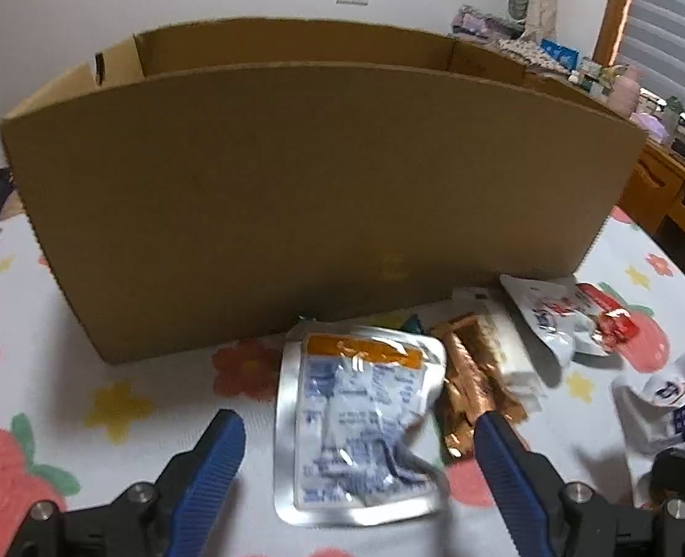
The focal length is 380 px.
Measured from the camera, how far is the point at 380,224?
5.92 inches

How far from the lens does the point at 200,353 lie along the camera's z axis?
0.167m

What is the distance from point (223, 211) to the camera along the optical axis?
0.402ft

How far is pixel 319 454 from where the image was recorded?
129 millimetres

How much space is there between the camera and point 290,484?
12.6cm

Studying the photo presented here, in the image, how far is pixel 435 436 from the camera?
0.146 m

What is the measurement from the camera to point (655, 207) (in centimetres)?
96.2

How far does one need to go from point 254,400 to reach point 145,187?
0.097 metres

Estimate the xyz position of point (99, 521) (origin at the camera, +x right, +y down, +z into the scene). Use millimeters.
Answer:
(-55, 51, 58)

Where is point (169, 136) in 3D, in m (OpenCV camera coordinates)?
(-0.050, -0.042, 0.097)

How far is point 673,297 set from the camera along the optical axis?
0.809 feet

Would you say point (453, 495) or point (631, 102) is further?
point (631, 102)

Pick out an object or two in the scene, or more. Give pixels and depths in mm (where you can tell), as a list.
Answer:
- orange band [364, 351]
- open cardboard box [314, 180]: 125 mm
- pale bar [512, 346]: 170 mm
- brown wrapper [468, 383]: 147 mm

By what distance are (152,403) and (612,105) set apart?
5.945 ft

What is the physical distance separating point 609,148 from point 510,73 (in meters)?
0.147

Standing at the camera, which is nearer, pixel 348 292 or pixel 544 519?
pixel 544 519

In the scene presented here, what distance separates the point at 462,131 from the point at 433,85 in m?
0.024

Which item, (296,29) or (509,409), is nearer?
(509,409)
